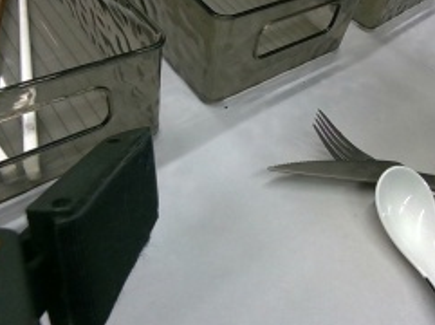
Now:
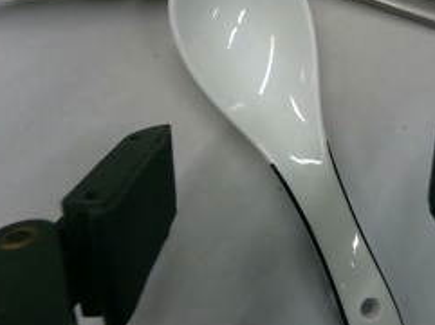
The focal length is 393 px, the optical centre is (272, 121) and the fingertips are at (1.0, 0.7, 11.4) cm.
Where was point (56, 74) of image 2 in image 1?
[308, 214]
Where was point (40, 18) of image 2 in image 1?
[300, 186]
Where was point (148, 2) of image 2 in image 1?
[351, 188]
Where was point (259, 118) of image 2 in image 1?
[416, 253]
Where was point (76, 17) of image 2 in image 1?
[317, 189]
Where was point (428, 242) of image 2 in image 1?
out of view
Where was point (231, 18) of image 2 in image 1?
[401, 202]
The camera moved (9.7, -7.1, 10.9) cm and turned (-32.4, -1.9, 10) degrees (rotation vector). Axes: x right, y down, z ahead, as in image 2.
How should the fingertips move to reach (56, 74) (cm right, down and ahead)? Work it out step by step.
In image 1: (308, 214)
Lens distortion: small
With the camera's turn undone = (308, 214) rotated by (32.4, 1.9, -10) degrees = (319, -23)
Disparity in x = 319 − 56 = 263 px
Pixels from centre = 319 − 272 = 47 px
Depth = (focal length × move right − pixels from centre × move ahead) ÷ disparity = (393 × 9.7 − 47 × 10.9) ÷ 263 = (3812.1 − 512.3) ÷ 263 = 3299.8 ÷ 263 = 12.5 cm
Right of the camera = (x − centre x) × depth ÷ focal length = (56 − 272) × 12.5 ÷ 393 = -6.9 cm
Down from the camera = (y − centre y) × depth ÷ focal length = (74 − 121) × 12.5 ÷ 393 = -1.5 cm
Offset = (right, down, depth) − fingertips = (-6.9, -1.5, 12.5) − (1.0, 0.7, 11.4) = (-7.9, -2.2, 1.1) cm
Is that point where the fingertips would close? no
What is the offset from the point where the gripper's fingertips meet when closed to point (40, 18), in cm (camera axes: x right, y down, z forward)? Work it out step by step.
In image 1: (300, 186)
Lens distortion: small
With the camera's turn undone = (300, 186) rotated by (32.4, 1.9, -10) degrees = (307, -53)
Disparity in x = 307 − 40 = 267 px
Pixels from centre = 307 − 272 = 35 px
Depth = (focal length × move right − pixels from centre × move ahead) ÷ disparity = (393 × 9.7 − 35 × 10.9) ÷ 267 = (3812.1 − 381.5) ÷ 267 = 3430.6 ÷ 267 = 12.8 cm
Right of the camera = (x − centre x) × depth ÷ focal length = (40 − 272) × 12.8 ÷ 393 = -7.6 cm
Down from the camera = (y − centre y) × depth ÷ focal length = (18 − 121) × 12.8 ÷ 393 = -3.4 cm
Offset = (right, down, depth) − fingertips = (-7.6, -3.4, 12.8) − (1.0, 0.7, 11.4) = (-8.6, -4.1, 1.4) cm
Is that point where the fingertips would close? no
